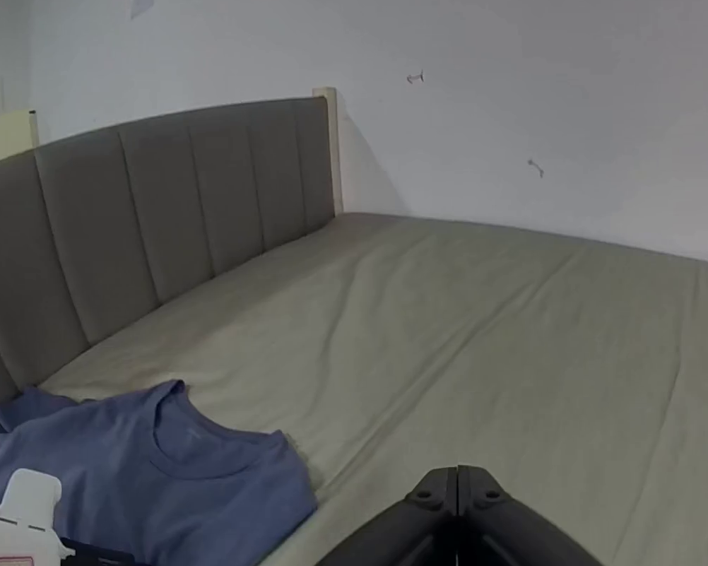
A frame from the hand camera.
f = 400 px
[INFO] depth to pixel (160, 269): 75.6 cm
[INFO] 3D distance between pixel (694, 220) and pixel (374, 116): 90.0 cm
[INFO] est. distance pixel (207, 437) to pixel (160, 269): 44.6 cm
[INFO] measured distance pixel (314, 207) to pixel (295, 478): 86.5 cm
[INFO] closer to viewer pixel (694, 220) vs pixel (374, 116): Pixel (694, 220)
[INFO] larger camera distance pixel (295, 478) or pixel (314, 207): Pixel (314, 207)
